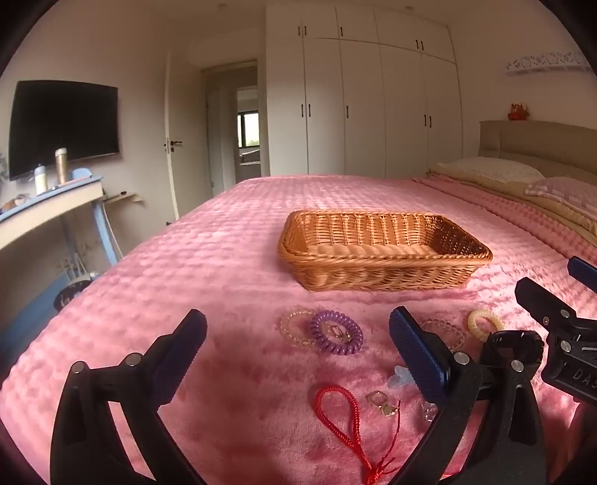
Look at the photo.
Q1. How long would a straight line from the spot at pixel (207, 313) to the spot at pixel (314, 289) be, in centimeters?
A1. I get 13.2 centimeters.

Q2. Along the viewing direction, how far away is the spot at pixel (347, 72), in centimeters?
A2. It's about 167.8 centimeters away.

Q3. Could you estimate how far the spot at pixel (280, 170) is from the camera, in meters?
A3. About 2.091 meters.

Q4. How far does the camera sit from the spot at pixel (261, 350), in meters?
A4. The depth is 0.193 meters.

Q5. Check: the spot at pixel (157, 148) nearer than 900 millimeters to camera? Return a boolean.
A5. False

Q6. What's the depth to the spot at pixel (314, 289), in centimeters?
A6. 28.1 centimeters or so.

